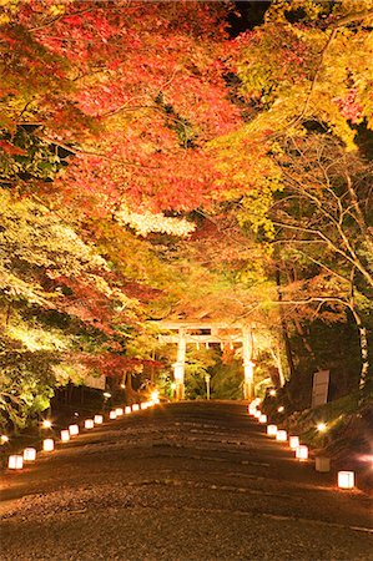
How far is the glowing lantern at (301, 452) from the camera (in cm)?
1043.0
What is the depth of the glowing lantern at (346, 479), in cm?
806.2
